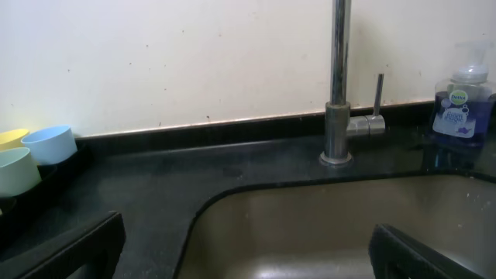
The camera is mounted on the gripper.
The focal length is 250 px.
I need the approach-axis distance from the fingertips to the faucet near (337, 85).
About 29.0 cm along the axis.
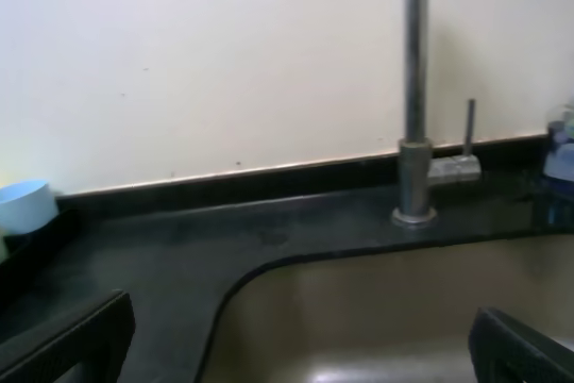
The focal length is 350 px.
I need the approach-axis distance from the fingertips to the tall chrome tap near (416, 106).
About 29.3 cm along the axis.
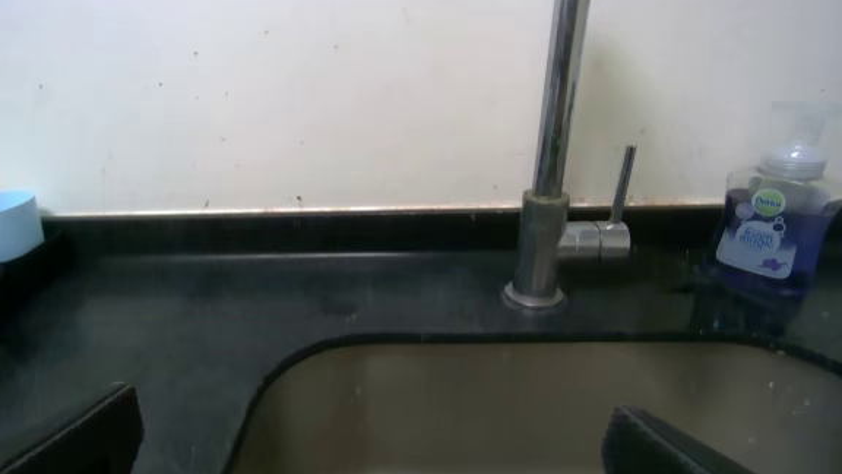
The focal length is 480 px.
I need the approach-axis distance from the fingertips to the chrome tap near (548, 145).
About 28.7 cm along the axis.
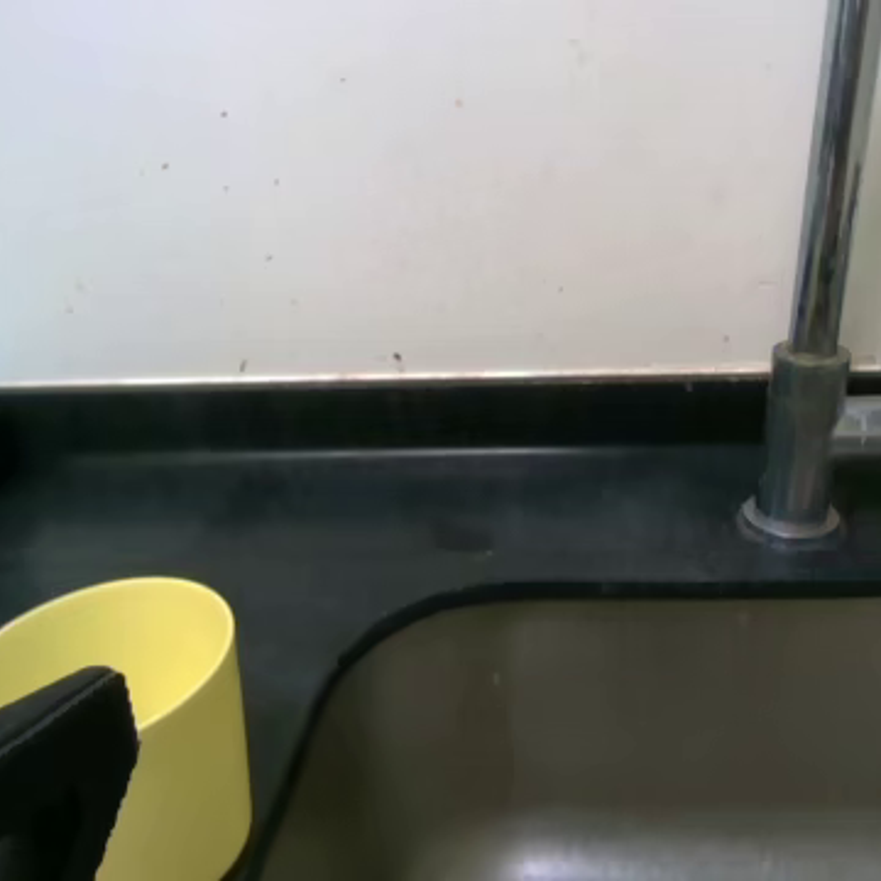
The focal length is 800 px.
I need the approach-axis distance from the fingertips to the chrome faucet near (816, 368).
About 27.3 cm along the axis.
